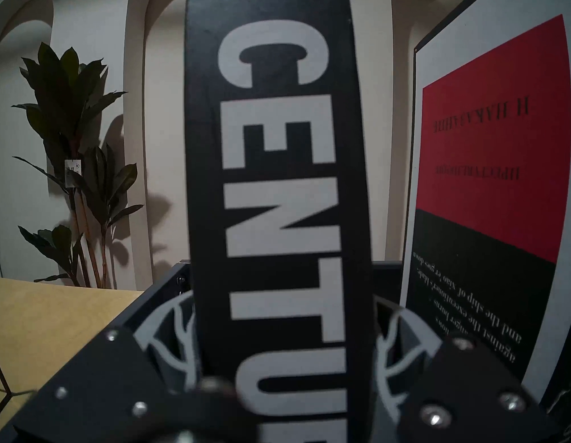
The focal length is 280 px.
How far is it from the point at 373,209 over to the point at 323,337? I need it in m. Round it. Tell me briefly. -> About 1.3 m.
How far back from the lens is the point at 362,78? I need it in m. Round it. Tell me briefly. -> Somewhere near 1.2 m.
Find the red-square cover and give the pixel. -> 490,166
